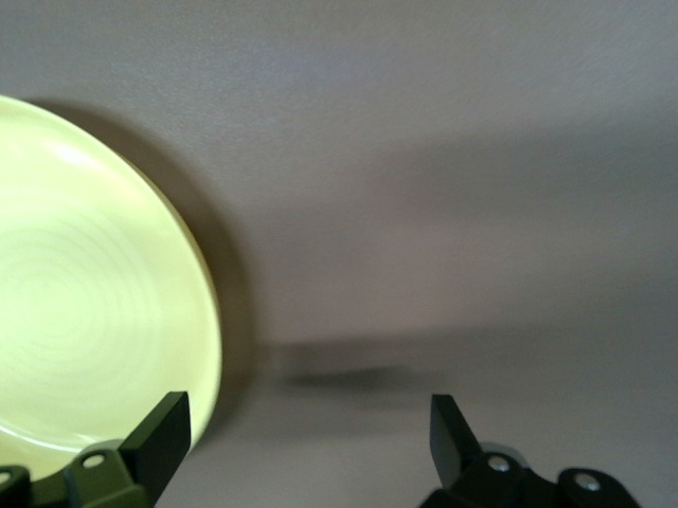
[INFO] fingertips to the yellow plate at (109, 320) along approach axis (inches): 1.0
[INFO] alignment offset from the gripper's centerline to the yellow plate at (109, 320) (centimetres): left by 9.5, up by 2.7
